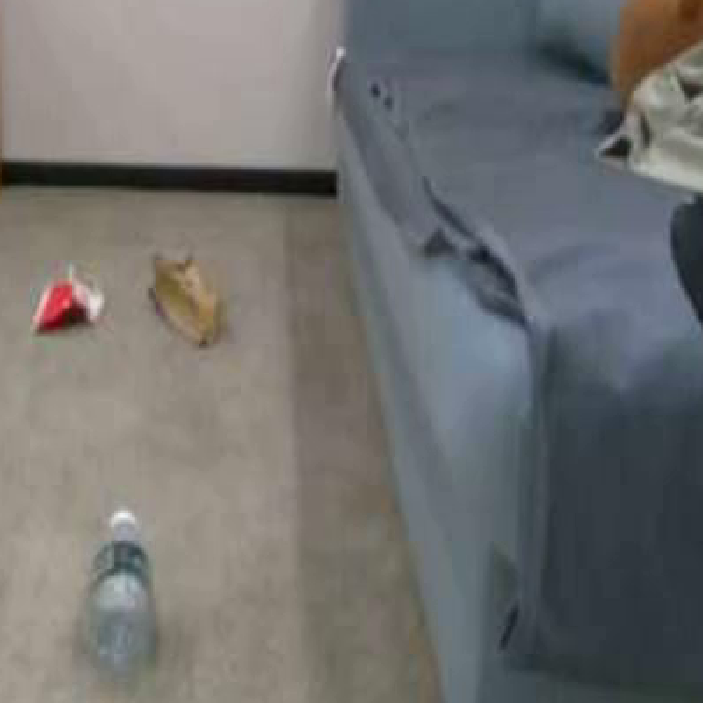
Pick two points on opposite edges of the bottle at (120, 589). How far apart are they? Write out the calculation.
Actual size ≈ 15.3 cm
Edges: (120, 512), (120, 674)
Size in pixels = 674 − 512 = 162 px
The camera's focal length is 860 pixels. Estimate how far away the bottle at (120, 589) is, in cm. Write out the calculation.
Depth = focal length × actual size / size in pixels = 860 × 15.3 / 162 = 81.2 cm
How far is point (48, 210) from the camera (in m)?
1.95
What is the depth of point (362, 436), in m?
1.16
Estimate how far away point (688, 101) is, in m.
0.94
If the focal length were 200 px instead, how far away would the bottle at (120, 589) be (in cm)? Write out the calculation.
Depth = focal length × actual size / size in pixels = 200 × 15.3 / 162 = 18.9 cm
